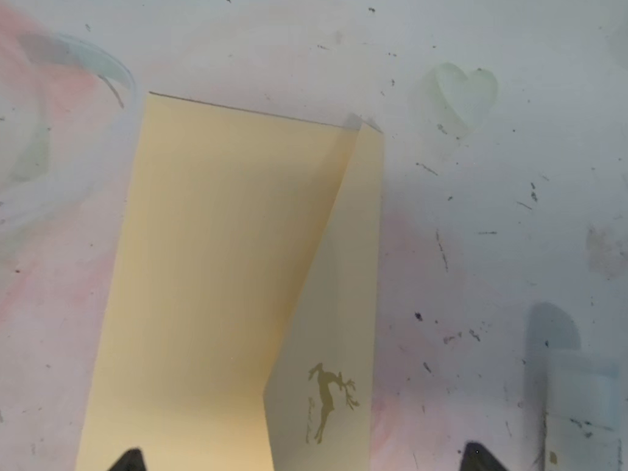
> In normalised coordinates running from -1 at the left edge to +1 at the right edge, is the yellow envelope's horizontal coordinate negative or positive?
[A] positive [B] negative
[B] negative
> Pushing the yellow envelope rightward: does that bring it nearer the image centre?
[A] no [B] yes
[B] yes
